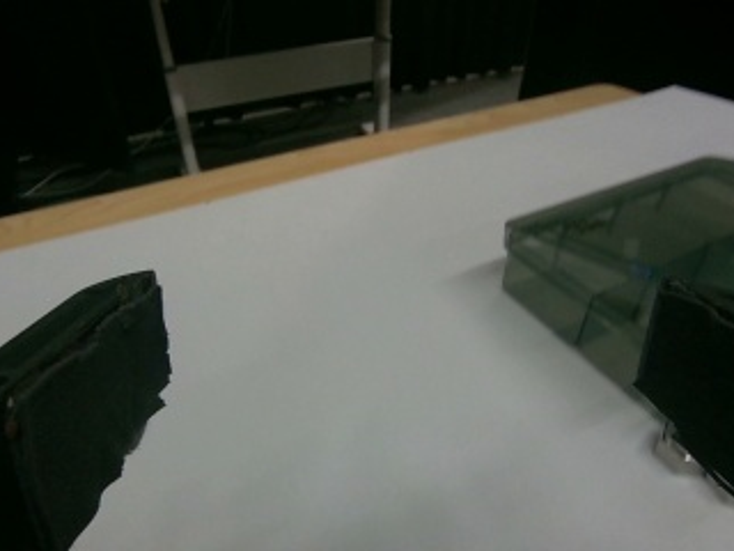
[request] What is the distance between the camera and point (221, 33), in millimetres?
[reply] About 1834 mm.
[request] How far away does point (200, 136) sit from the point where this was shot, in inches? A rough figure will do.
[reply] The depth is 79 in.
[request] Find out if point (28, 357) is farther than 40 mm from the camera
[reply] yes
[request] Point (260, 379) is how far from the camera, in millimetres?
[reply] Roughly 262 mm.
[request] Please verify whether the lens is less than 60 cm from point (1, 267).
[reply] yes
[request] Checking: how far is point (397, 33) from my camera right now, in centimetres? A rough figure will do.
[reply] Somewhere near 222 cm.
